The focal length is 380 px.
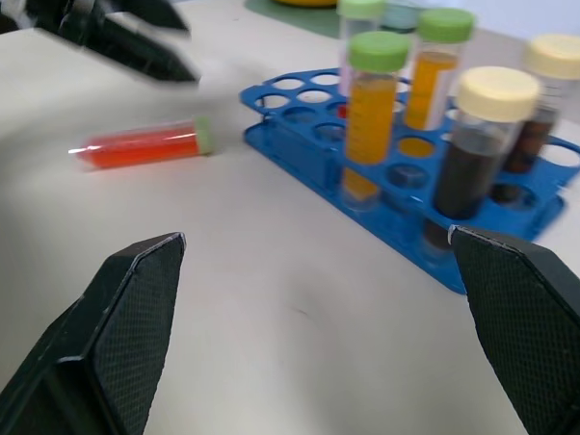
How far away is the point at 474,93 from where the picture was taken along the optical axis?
0.173m

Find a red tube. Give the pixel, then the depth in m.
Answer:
(141, 144), 0.312 m

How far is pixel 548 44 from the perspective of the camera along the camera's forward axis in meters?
0.203

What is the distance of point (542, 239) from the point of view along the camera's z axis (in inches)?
10.01

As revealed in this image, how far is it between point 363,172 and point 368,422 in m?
0.144

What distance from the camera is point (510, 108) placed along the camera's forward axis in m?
0.169

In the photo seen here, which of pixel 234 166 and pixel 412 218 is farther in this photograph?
pixel 234 166

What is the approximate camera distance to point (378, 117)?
0.765 ft

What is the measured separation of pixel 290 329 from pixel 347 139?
0.129m

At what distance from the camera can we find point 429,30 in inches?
9.40

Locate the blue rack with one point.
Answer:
(406, 202)

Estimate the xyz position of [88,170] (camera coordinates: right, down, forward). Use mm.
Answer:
(-171, -40, 317)

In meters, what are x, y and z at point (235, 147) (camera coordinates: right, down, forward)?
(-0.049, -0.063, 0.342)

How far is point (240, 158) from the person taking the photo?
33.1 cm

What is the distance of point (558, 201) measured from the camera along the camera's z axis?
27.6cm

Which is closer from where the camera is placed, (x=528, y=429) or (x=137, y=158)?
(x=528, y=429)

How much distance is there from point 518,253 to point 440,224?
0.150 metres

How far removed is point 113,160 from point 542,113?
12.02 inches

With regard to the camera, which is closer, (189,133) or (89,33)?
(89,33)
